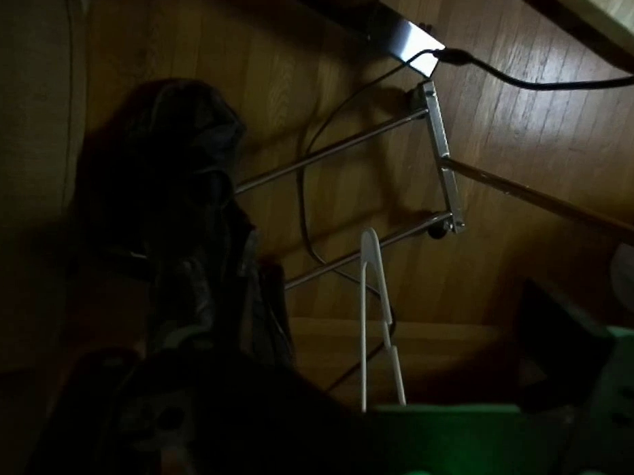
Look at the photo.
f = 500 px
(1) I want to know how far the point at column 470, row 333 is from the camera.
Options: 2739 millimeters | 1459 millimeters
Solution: 1459 millimeters
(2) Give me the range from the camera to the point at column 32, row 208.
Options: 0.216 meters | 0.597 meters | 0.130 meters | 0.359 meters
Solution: 0.597 meters
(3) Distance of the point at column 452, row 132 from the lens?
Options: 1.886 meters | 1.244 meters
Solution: 1.244 meters
